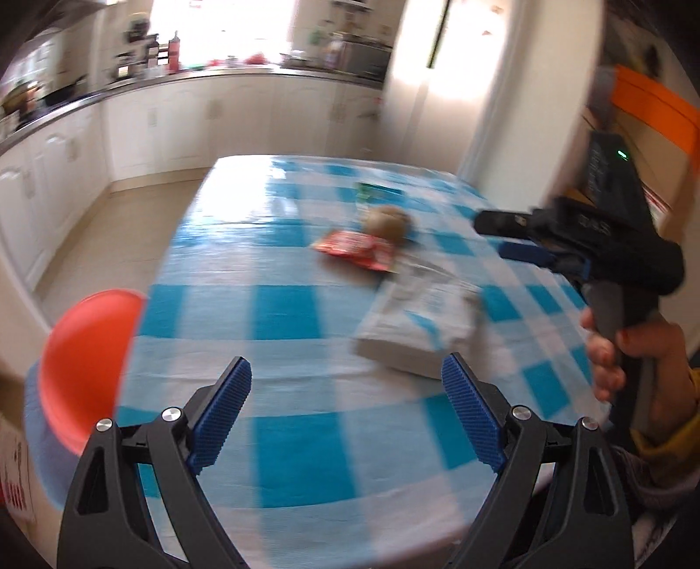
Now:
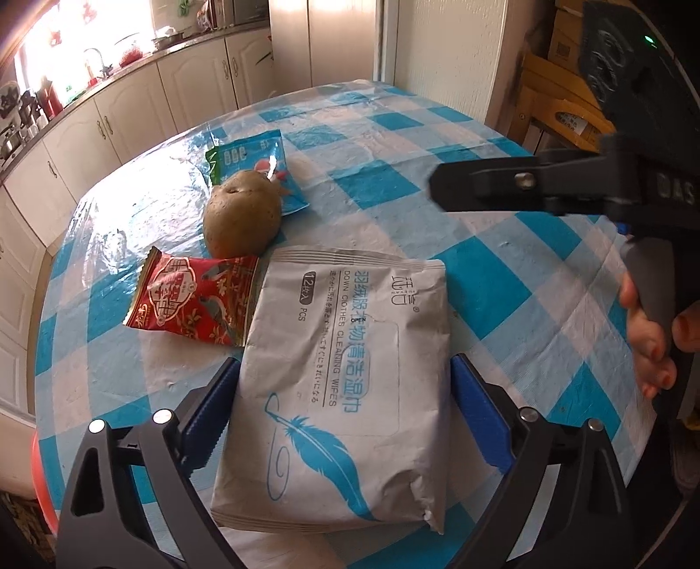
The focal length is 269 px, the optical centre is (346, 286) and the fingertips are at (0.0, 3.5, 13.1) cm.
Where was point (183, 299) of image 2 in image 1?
[361, 247]
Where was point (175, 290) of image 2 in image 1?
[356, 242]
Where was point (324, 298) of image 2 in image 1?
[425, 277]
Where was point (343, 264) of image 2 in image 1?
[435, 270]
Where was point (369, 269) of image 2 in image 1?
[447, 276]
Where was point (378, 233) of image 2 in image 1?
[452, 266]
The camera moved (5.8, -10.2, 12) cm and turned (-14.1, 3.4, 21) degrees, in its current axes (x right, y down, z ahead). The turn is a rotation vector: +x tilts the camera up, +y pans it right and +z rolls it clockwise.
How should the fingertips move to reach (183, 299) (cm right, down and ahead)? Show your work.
Match in image 1: (361, 247)
Lens distortion: too large to triangulate
Depth: about 11.9 cm
Right of the camera: about -8.4 cm
Down from the camera: about 0.7 cm
From the fingertips = (right, down, depth) - fingertips = (-8.4, 0.7, 11.9) - (0.0, 3.5, 13.1) = (-8.4, -2.8, -1.2) cm
Between the fingers? no
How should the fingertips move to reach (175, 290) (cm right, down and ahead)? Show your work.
Match in image 1: (356, 242)
Lens distortion: too large to triangulate
Depth: about 12.1 cm
Right of the camera: about -9.0 cm
Down from the camera: about 0.2 cm
From the fingertips = (right, down, depth) - fingertips = (-9.0, 0.2, 12.1) - (0.0, 3.5, 13.1) = (-9.0, -3.3, -1.0) cm
Between the fingers? no
